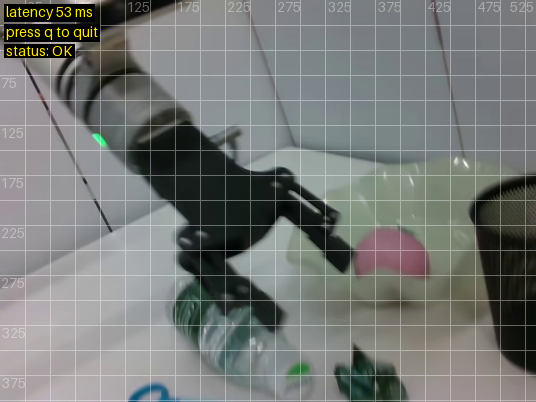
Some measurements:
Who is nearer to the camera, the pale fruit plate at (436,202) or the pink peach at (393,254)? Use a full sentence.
Looking at the pale fruit plate at (436,202) and the pink peach at (393,254), what sits nearer the lens is the pink peach.
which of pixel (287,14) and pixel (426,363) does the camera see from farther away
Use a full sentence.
Looking at pixel (287,14) and pixel (426,363), the one further back is pixel (287,14).
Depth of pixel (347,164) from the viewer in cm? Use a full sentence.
Relative to the camera, pixel (347,164) sits at a depth of 77.5 centimetres.
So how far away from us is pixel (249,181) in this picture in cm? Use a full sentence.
The range from the camera to pixel (249,181) is 33.0 centimetres.
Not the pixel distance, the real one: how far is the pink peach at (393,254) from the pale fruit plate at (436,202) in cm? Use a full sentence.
The pink peach at (393,254) and the pale fruit plate at (436,202) sit about 14.2 centimetres from each other.
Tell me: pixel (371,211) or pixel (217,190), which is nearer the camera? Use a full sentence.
Out of pixel (371,211) and pixel (217,190), closest to the camera is pixel (217,190).
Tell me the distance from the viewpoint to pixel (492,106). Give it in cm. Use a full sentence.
From where the picture was taken, pixel (492,106) is about 54.0 centimetres away.
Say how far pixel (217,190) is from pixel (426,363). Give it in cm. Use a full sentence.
Taking depth into account, pixel (217,190) and pixel (426,363) are 19.5 centimetres apart.
